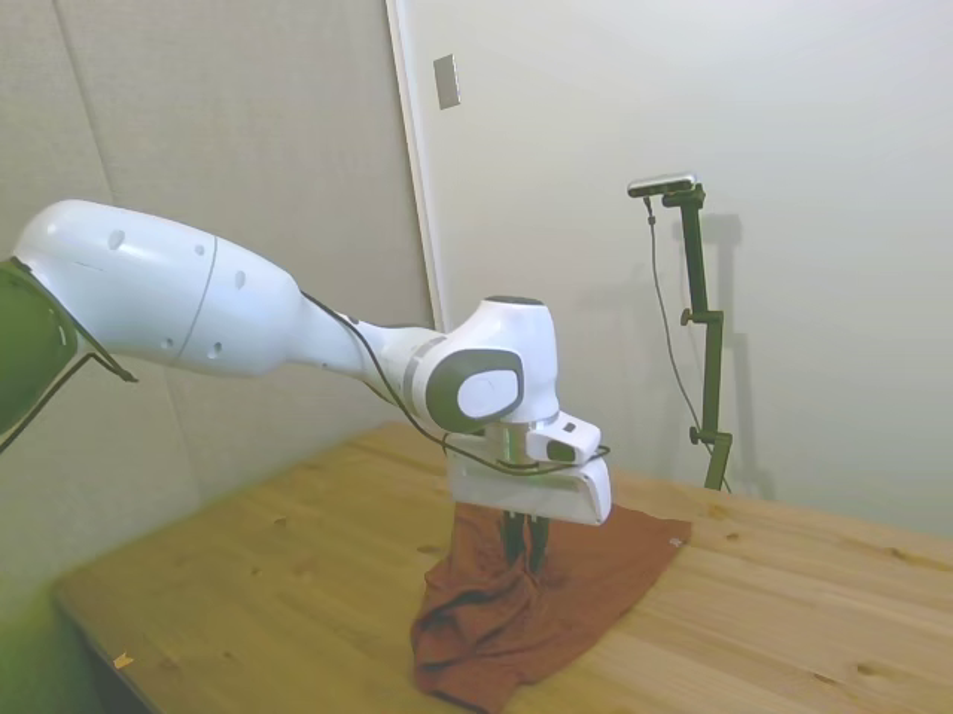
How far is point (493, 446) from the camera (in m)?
0.66
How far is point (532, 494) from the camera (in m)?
0.68
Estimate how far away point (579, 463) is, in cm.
63.2
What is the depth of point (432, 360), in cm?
57.0
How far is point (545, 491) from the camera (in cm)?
66.8
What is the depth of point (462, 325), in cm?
60.9
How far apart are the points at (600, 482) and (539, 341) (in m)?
0.17
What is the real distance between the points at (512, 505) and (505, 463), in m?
0.06
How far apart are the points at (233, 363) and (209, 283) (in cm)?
6.5
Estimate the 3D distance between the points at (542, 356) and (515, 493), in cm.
17.3
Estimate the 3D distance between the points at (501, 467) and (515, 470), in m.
0.02
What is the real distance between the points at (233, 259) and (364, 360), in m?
0.22
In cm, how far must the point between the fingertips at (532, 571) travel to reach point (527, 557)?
2.4
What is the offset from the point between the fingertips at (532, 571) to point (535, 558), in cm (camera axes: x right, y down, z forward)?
0.2, -2.4, -2.1
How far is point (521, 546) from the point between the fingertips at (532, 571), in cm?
4.3
